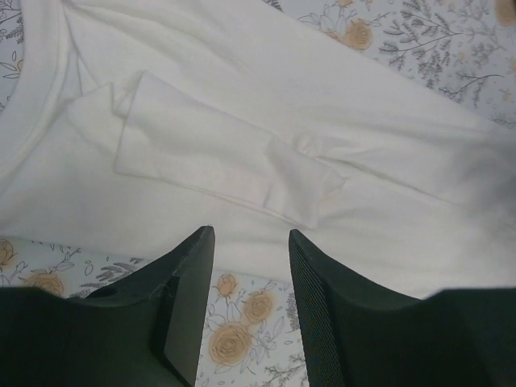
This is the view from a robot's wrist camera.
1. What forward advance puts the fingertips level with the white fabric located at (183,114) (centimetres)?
About 13.2 centimetres along the axis.
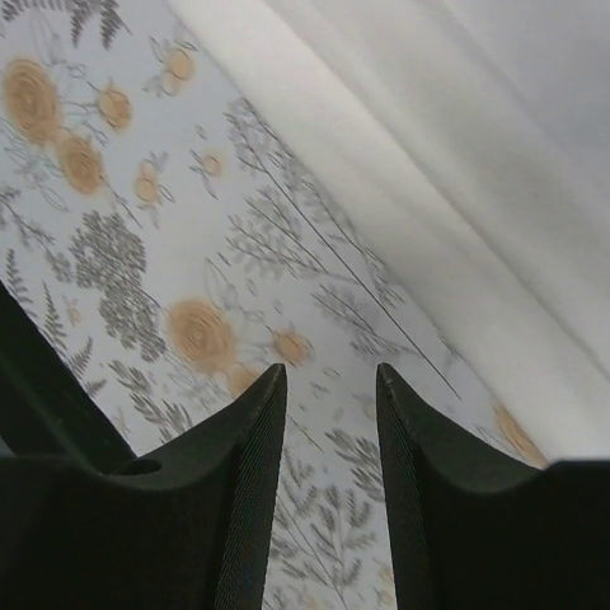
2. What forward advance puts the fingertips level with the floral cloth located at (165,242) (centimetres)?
About 10.3 centimetres along the axis.
